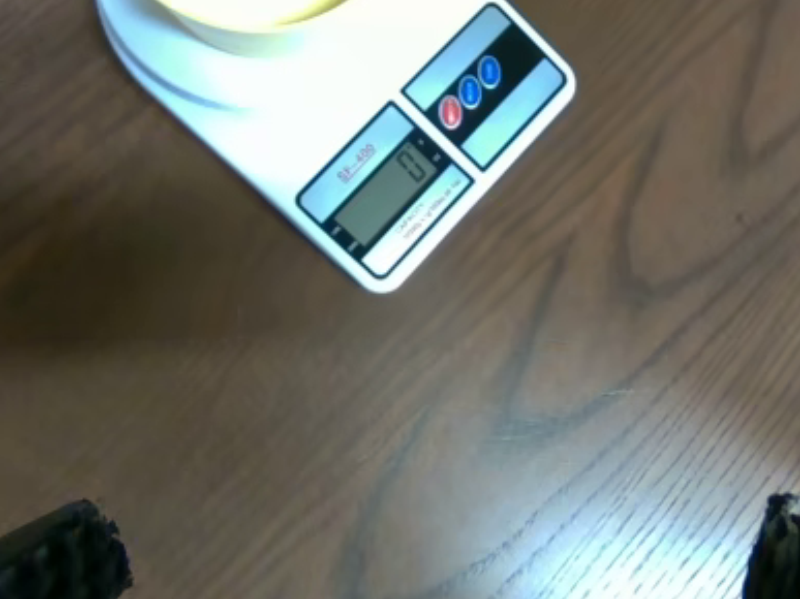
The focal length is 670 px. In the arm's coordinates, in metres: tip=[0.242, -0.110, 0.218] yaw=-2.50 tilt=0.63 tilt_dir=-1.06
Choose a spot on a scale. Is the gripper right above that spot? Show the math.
Scale: at (375, 124)
Spot straight below the gripper: (391, 462)
Offset right in the picture ≈ -0.013 m
Offset up in the picture ≈ 0.157 m
Picture right, in the arm's axes = (cos(yaw), sin(yaw)) = (cos(-2.50), sin(-2.50)) = (-0.801, -0.598)
Picture up, in the arm's axes = (-sin(yaw), cos(yaw)) = (0.598, -0.801)
Move = offset right * picture right + offset up * picture up = -0.013 * (-0.801, -0.598) + 0.157 * (0.598, -0.801) = (0.104, -0.118) m
Target = tip + move = (0.242, -0.110) + (0.104, -0.118) = (0.346, -0.228) m
Length of the move = sqrt(0.104^2 + (-0.118)^2) = 0.157 m
Lined up (within 0.02 m)? 0.157 >= 0.02, so no
